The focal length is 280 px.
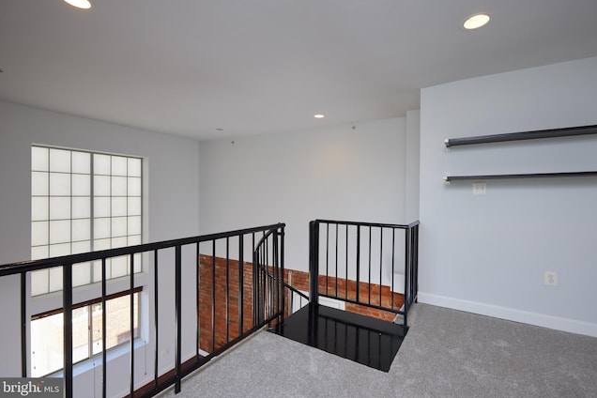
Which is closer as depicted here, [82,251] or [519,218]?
[519,218]

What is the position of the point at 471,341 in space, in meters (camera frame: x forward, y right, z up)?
(2.18, 1.33, -1.09)

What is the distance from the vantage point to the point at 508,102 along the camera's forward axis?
2.51 meters

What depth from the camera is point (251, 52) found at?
2178 mm

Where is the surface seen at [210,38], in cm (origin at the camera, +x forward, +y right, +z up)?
(198, -61, 113)

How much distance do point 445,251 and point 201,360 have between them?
2352 millimetres

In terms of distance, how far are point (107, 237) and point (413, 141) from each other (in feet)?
16.5

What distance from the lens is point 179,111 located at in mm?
3822

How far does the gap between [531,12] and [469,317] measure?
2363 millimetres

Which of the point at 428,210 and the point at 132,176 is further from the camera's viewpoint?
the point at 132,176

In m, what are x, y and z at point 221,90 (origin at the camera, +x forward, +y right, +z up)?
(3.02, -0.83, 1.16)

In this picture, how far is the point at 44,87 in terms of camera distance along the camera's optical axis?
2.97 m

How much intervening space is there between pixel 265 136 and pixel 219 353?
4055 mm

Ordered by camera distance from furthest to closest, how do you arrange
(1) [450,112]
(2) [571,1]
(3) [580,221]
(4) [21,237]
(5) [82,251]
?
(5) [82,251] → (4) [21,237] → (1) [450,112] → (3) [580,221] → (2) [571,1]

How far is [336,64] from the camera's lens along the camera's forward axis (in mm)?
2379

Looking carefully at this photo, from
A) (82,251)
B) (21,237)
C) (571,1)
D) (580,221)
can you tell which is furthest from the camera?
(82,251)

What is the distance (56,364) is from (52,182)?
270 centimetres

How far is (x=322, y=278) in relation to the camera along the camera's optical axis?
15.3 feet

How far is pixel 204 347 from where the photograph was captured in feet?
20.0

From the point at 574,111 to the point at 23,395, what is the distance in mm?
3944

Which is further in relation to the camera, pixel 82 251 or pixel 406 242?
pixel 82 251

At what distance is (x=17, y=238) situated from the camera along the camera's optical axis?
3.60 m

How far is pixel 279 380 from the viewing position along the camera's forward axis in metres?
1.72
